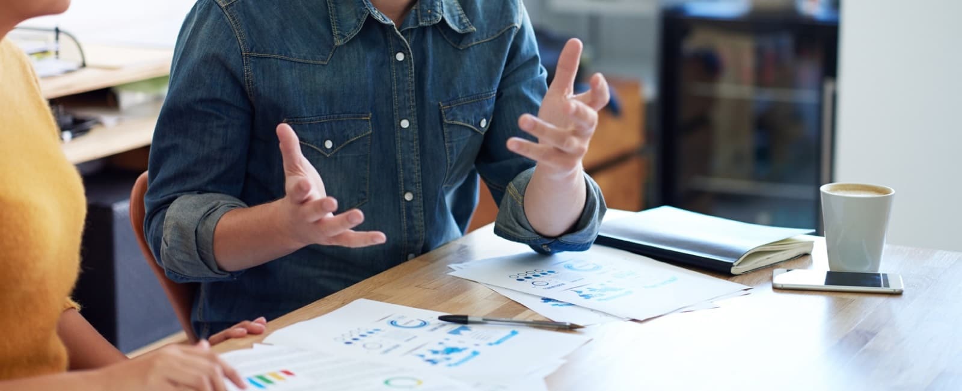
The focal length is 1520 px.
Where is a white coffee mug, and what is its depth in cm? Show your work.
Location: (855, 224)
Edges: (854, 270), (857, 183)
Span in the image = √((857 − 854)² + (270 − 183)²) = 87 px
Actual span ≈ 9.2 cm
Depth = focal length × actual span ÷ span in the image = 1520 × 9.2 ÷ 87 = 160.7 cm
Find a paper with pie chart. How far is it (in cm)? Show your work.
Location: (426, 342)
Edges: (267, 336), (585, 342)
Span in the image = √((585 − 267)² + (342 − 336)²) = 318 px
Actual span ≈ 29.7 cm
Depth = focal length × actual span ÷ span in the image = 1520 × 29.7 ÷ 318 = 142.0 cm
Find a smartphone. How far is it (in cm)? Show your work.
Location: (836, 281)
Edges: (772, 277), (902, 284)
Span in the image = √((902 − 772)² + (284 − 277)²) = 130 px
Actual span ≈ 13.5 cm
Depth = focal length × actual span ÷ span in the image = 1520 × 13.5 ÷ 130 = 157.8 cm
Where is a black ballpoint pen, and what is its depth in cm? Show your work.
Location: (505, 320)
Edges: (438, 317), (582, 326)
Span in the image = √((582 − 438)² + (326 − 317)²) = 144 px
Actual span ≈ 13.9 cm
Depth = focal length × actual span ÷ span in the image = 1520 × 13.9 ÷ 144 = 146.7 cm
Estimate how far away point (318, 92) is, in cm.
169.2
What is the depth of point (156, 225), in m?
1.630
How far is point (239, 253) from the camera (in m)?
1.589
